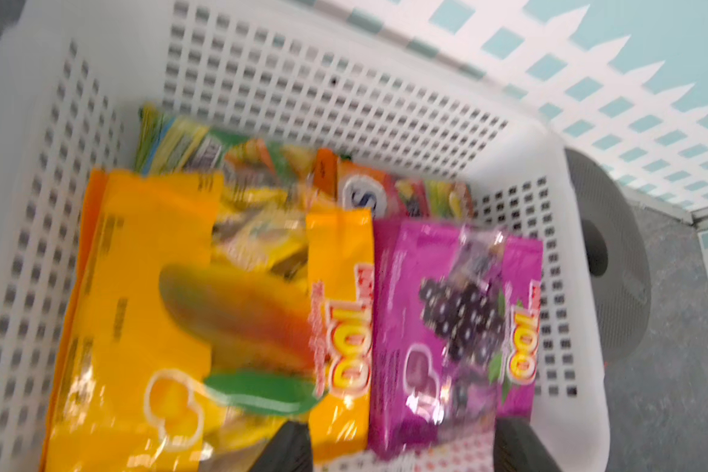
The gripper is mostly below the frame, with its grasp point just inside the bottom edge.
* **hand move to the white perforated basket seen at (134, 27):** 0.143 m to the left / 0.074 m up / 0.177 m forward
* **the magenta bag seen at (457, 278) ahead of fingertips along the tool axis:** 0.166 m
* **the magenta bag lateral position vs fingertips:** 0.041 m to the right
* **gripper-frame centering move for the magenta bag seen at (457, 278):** 0.041 m to the right / 0.072 m down
